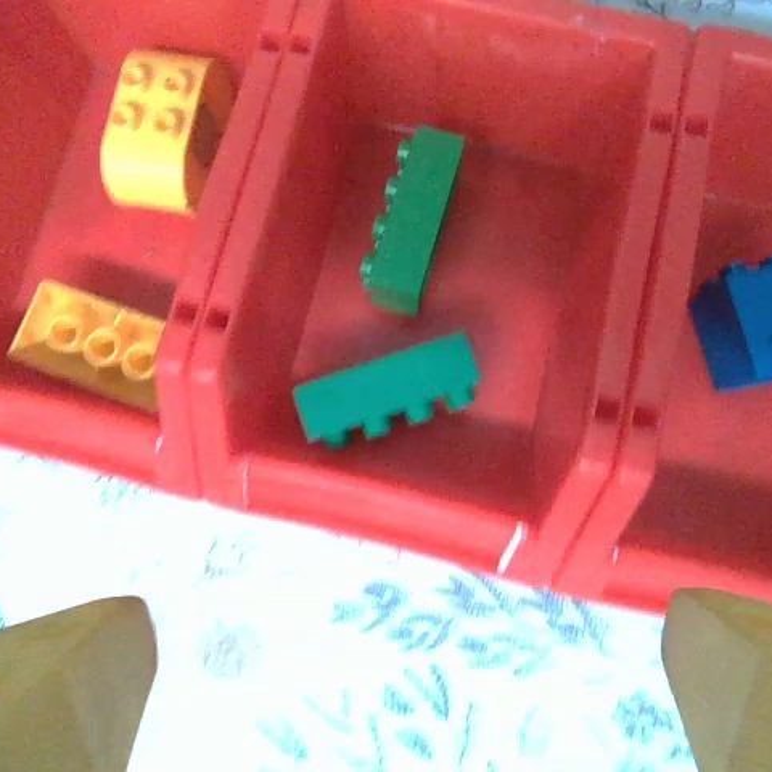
1. Quick one: left or right to back the gripper off from the blue lego at column 763, row 325?
Left.
2. If the robot picked up the blue lego at column 763, row 325, which horizontal direction would it need to carry it to reach the long green lego at column 402, row 381?
Left.
